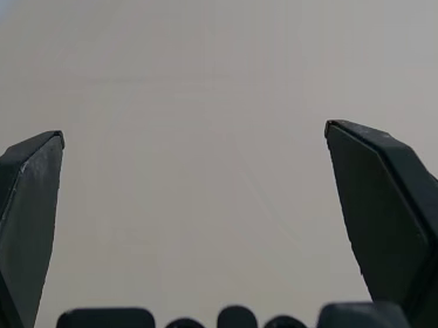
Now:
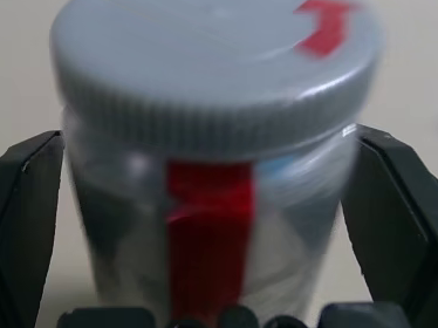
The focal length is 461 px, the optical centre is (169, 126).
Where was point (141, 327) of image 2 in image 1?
on the gripper
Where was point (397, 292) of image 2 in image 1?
on the gripper
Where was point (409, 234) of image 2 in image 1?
on the gripper
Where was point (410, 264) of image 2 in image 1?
on the gripper
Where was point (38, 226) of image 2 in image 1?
on the gripper
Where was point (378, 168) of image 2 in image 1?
on the gripper
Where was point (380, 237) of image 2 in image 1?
on the gripper
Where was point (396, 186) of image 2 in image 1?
on the gripper
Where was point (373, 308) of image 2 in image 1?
on the gripper
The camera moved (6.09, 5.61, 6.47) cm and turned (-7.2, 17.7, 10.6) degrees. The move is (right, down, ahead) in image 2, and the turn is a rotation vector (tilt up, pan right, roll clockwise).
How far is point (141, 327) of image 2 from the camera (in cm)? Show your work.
Same point in image 1: it moves with the camera, so can't triangulate
Estimated depth ≈ 6.2 cm
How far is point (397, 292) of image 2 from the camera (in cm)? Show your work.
Same point in image 1: it moves with the camera, so can't triangulate
Estimated depth ≈ 8.8 cm
